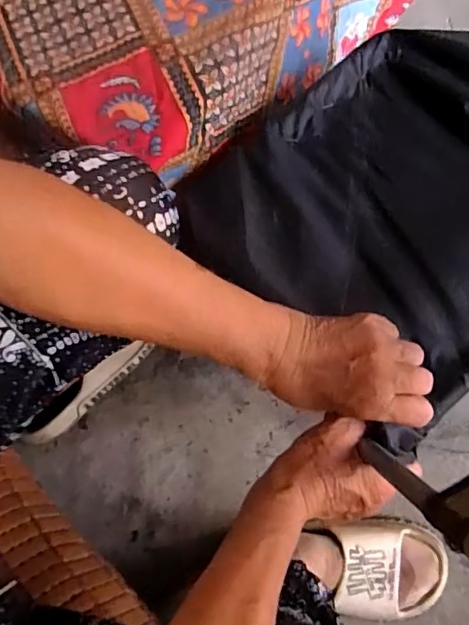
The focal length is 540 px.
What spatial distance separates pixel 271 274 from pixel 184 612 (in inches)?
10.13

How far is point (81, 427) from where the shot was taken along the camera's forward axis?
71.9cm

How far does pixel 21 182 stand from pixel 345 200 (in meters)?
0.282

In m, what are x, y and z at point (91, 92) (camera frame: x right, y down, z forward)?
(-0.121, -0.189, 0.491)

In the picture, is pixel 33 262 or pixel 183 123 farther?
pixel 183 123

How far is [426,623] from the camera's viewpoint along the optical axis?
0.585 meters

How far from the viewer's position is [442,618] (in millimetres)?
582

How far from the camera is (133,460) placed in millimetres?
706

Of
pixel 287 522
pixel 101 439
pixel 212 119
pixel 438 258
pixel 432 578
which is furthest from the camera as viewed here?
pixel 101 439

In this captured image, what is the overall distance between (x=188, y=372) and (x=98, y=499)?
19.1 cm

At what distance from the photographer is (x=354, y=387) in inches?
14.12

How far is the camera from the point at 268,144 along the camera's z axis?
0.507 meters

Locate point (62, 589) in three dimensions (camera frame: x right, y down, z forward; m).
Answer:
(-0.130, 0.214, 0.429)

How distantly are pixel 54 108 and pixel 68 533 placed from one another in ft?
1.203

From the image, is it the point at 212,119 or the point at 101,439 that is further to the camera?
the point at 101,439

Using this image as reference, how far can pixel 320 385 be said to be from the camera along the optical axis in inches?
14.44

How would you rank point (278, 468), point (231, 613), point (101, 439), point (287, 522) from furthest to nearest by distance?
point (101, 439) > point (278, 468) > point (287, 522) > point (231, 613)

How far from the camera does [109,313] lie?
318mm

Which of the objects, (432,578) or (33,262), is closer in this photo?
(33,262)

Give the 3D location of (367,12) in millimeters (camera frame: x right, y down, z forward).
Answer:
(161, -357, 640)

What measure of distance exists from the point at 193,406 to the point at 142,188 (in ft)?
1.347

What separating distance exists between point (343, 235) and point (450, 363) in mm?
143

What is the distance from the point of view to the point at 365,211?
47.6 cm
